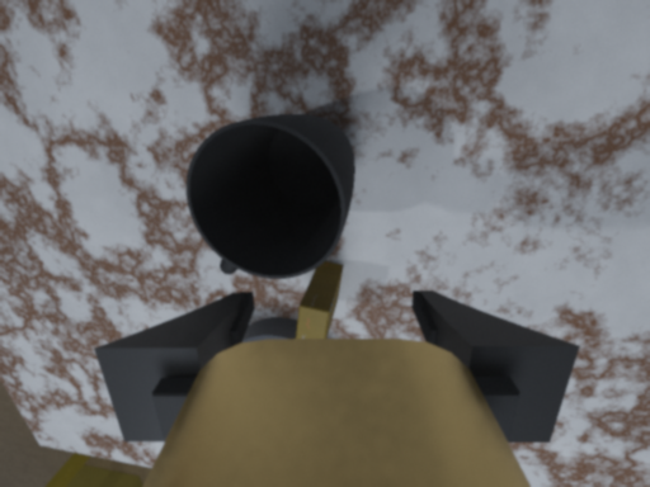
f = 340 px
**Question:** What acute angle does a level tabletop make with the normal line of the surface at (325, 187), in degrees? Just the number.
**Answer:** 90

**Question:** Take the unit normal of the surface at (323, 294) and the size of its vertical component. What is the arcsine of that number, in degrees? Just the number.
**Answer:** 0

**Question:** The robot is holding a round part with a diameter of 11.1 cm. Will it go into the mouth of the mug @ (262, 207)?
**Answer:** No

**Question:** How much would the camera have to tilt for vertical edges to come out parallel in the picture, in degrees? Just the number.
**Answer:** 62

